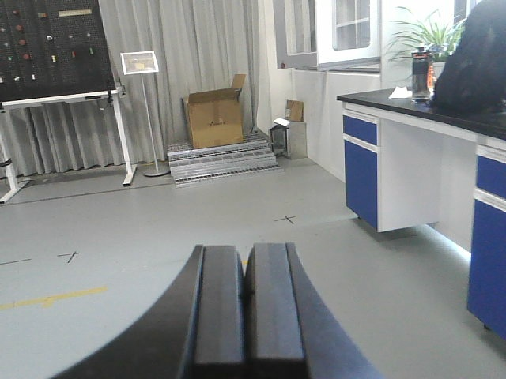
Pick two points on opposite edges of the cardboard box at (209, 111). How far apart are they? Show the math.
Physical size ≈ 50.0 cm
Endpoints: (187, 111), (240, 111)
Apparent size = 240 - 187 = 53 px
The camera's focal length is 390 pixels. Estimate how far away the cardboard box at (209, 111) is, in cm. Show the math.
Distance from the camera = focal length * physical size / apparent size = 390 * 50.0 / 53 = 367.9 cm
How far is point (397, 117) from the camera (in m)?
1.672
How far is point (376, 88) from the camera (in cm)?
239.4
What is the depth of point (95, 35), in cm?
320.1
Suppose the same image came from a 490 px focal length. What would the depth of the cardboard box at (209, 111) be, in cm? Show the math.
Distance from the camera = focal length * physical size / apparent size = 490 * 50.0 / 53 = 462.3 cm
